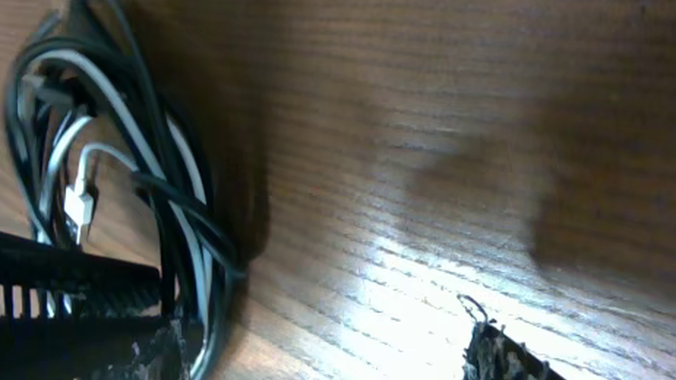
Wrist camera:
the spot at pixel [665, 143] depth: 0.102 m
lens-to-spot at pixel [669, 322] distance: 0.105 m
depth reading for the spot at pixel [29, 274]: 0.137 m
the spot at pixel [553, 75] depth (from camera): 0.110 m
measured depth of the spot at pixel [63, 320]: 0.120 m
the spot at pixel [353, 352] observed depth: 0.147 m
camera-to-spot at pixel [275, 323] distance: 0.162 m
